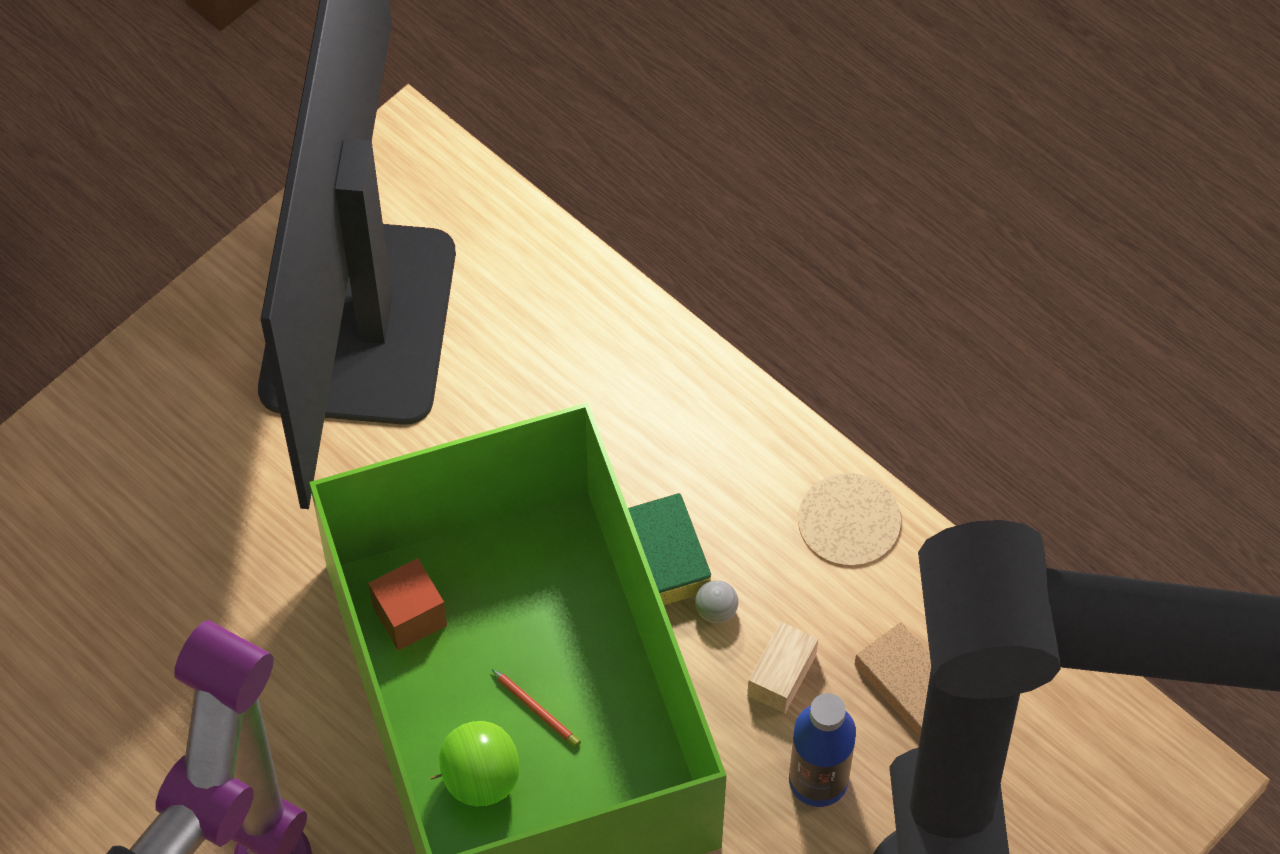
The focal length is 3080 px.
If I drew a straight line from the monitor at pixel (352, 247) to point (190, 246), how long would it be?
1.1 meters
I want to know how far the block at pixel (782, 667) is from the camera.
2.8 meters
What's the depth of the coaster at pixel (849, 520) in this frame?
2.9 meters
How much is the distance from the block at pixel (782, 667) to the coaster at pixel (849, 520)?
0.2 meters
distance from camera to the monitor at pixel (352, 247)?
2.8 meters
